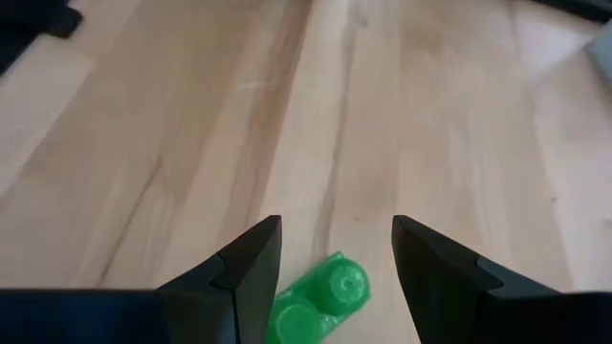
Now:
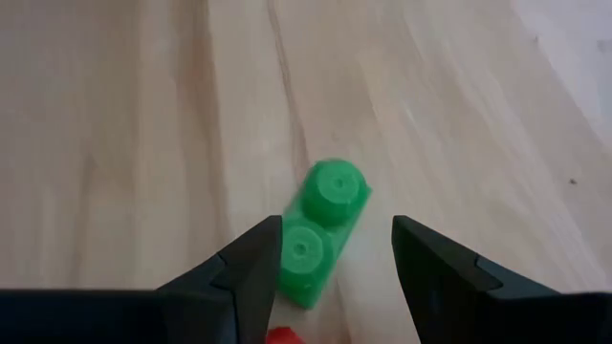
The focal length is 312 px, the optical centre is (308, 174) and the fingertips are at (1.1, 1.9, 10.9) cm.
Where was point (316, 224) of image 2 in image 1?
[315, 307]
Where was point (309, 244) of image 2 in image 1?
[304, 323]
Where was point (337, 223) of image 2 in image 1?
[332, 313]
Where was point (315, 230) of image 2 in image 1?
[312, 311]
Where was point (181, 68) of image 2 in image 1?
[257, 111]
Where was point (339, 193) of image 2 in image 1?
[345, 293]
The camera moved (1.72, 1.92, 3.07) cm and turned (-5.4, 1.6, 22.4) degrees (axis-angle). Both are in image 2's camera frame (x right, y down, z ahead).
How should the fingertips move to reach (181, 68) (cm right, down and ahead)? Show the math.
Match in image 1: (257, 111)
Lens distortion: small
Corrected for the turn = (257, 111) rotated by (5.4, -1.6, -22.4) degrees = (221, 107)
Disparity in x = 221 - 181 = 40 px
Pixels from centre = 221 - 308 = -87 px
Depth = (focal length * move right - pixels from centre * move ahead) / disparity = (312 * 1.72 - (-87) * 3.07) / 40 = (536.64 - (-267.09)) / 40 = 803.73 / 40 = 20.1 cm
Right of the camera = (x - centre x) * depth / focal length = (181 - 308) * 20.1 / 312 = -8.2 cm
Down from the camera = (y - centre y) * depth / focal length = (68 - 174) * 20.1 / 312 = -6.8 cm
From the fingertips = (right, down, depth) - fingertips = (-8.2, -6.8, 20.1) - (1.1, 1.9, 10.9) = (-9.3, -8.7, 9.2) cm
Between the fingers? no
